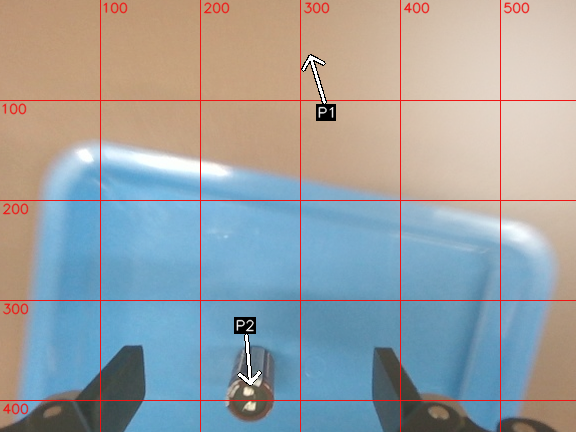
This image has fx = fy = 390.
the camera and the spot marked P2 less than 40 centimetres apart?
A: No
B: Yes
B
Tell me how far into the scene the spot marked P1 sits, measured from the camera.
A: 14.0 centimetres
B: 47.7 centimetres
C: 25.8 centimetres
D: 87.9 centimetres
C
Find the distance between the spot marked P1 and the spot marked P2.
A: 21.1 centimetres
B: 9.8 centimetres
A
